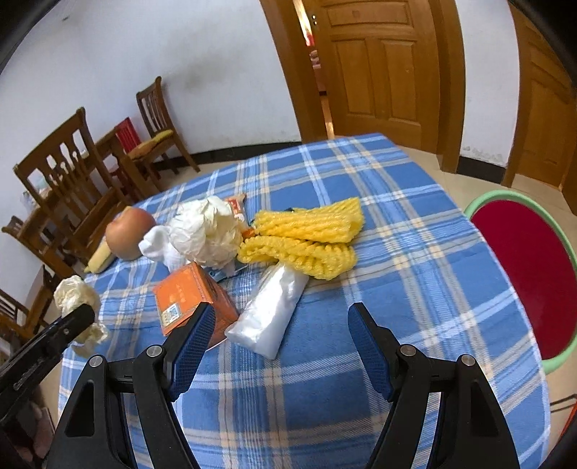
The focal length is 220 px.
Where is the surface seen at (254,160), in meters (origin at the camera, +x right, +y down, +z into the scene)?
(-0.049, -0.143, 0.347)

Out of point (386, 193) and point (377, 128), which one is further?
point (377, 128)

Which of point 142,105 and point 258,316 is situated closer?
point 258,316

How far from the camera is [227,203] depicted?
0.16m

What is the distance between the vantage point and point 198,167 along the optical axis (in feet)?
5.69

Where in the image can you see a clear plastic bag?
[270, 311]

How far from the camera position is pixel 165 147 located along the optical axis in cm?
139.6

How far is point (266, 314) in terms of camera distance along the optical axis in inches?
5.62

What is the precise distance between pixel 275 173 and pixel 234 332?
23.2 centimetres

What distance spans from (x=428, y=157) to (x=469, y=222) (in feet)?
4.35

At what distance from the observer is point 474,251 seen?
5.88 inches

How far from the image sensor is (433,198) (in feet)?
0.67

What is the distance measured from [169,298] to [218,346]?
0.182 feet

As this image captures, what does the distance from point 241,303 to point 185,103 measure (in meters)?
1.77

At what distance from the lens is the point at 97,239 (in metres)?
0.76

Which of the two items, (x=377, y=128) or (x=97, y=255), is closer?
(x=97, y=255)

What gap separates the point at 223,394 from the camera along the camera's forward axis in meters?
0.13

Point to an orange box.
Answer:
(187, 299)

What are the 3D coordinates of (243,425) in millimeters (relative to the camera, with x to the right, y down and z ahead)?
(-27, 123, 115)
